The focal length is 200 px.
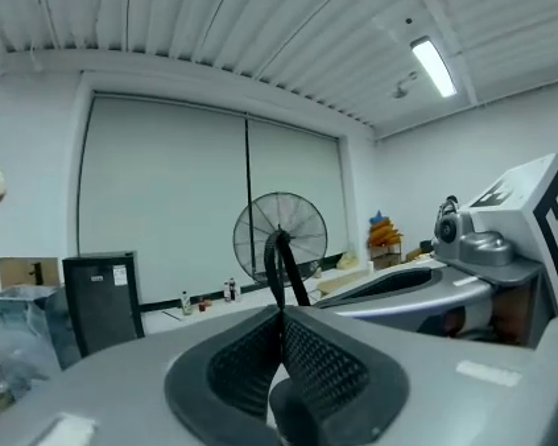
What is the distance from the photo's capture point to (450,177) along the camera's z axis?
2.408m

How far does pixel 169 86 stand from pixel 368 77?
222.3cm

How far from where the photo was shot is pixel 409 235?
2.999 metres

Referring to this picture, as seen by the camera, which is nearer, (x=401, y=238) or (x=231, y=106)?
(x=231, y=106)

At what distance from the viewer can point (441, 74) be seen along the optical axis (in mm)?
1281

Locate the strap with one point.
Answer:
[277,264]

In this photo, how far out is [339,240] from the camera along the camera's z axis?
2.962 metres

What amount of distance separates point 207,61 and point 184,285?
7.290ft

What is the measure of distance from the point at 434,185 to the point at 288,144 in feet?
7.716

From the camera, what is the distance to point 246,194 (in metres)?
2.136

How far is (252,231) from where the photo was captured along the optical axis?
1.631 metres

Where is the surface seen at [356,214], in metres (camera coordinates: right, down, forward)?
(1.173, -0.125, 2.891)

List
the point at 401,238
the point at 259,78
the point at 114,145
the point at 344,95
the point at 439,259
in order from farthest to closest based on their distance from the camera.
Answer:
the point at 401,238
the point at 344,95
the point at 259,78
the point at 114,145
the point at 439,259

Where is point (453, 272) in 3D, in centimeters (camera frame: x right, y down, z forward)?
(13.1, 3.9, 12.1)

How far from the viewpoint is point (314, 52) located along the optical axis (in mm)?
1601

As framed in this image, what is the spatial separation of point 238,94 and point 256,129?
1.573ft

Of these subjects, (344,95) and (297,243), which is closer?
(297,243)

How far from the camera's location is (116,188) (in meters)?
1.434
